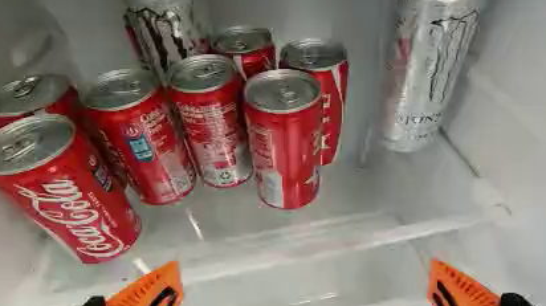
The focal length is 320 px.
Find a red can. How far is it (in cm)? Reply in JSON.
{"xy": [281, 97], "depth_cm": 21.4}
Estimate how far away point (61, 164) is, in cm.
18.5
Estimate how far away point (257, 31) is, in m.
0.291
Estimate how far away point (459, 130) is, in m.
0.312
